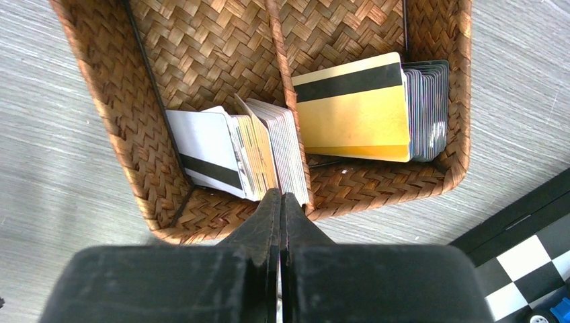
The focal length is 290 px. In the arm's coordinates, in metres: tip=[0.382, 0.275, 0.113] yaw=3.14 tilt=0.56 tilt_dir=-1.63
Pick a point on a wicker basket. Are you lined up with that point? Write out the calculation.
Wicker basket: at (216, 54)
Spot straight below the gripper: (280, 185)
Offset right in the picture ≈ -0.044 m
Offset up in the picture ≈ 0.071 m
Picture right, in the arm's axes = (cos(yaw), sin(yaw)) = (cos(3.14), sin(3.14)) = (-1.000, 0.002)
Picture up, in the arm's axes = (-sin(yaw), cos(yaw)) = (-0.002, -1.000)
Move = offset right * picture right + offset up * picture up = -0.044 * (-1.000, 0.002) + 0.071 * (-0.002, -1.000) = (0.044, -0.071) m
Target = tip + move = (0.382, 0.275) + (0.044, -0.071) = (0.426, 0.204) m
Distance to move = sqrt(0.044^2 + (-0.071)^2) = 0.084 m
Lined up (within 0.02 m)? 0.084 >= 0.02, so no
